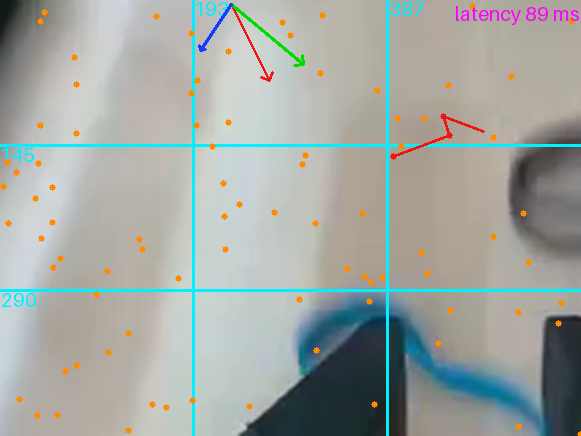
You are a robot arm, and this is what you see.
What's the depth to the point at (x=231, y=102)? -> 279 mm.
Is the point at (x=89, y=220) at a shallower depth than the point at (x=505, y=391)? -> No.
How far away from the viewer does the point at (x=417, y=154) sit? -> 237 mm.
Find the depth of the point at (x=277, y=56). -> 284 mm.
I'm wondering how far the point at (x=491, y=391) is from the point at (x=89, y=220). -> 138 mm.
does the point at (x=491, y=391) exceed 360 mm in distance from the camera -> No.
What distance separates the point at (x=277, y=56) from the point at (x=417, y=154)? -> 69 mm.
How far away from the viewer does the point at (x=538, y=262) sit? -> 203 mm.
